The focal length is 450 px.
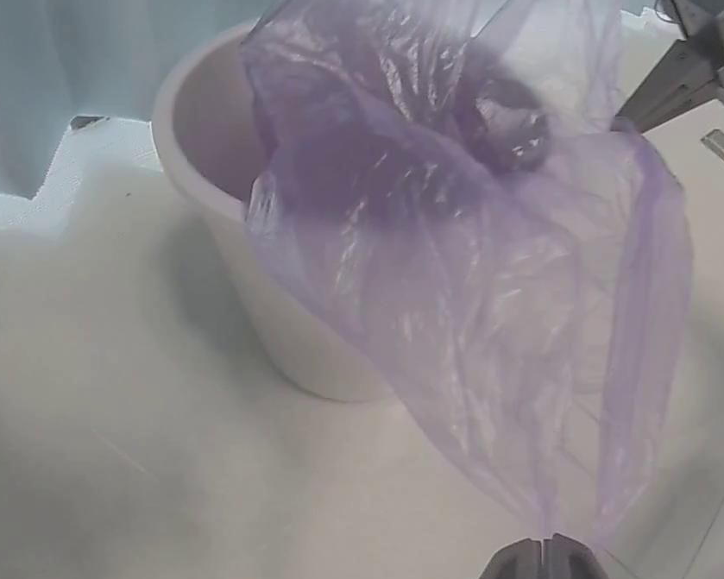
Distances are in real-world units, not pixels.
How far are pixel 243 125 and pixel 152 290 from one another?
0.692 ft

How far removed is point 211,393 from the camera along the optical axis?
15.49 inches

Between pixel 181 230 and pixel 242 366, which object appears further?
pixel 181 230

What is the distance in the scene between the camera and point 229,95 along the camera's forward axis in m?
0.294

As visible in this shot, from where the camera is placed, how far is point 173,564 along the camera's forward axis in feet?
1.030

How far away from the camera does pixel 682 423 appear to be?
1.187ft

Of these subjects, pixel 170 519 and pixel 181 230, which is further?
pixel 181 230

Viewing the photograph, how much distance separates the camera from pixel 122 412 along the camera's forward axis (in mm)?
383

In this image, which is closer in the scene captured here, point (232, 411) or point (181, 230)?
point (232, 411)

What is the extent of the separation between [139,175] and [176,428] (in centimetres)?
31.5

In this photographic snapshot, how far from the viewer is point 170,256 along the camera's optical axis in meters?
0.476

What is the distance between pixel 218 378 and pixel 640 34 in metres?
1.241

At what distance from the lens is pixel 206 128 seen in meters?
0.278

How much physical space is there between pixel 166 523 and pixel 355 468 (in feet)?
0.515

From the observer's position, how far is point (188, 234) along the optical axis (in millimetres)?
493

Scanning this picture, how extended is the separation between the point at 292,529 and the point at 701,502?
0.373 metres

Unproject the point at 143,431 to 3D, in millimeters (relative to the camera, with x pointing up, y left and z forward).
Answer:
(-113, 189, 374)

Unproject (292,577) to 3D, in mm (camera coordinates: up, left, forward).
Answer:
(-209, 65, 308)

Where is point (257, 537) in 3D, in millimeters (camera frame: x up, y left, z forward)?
(-183, 90, 325)

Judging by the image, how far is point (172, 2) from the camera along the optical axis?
1.523 feet

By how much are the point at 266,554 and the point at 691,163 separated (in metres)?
0.845
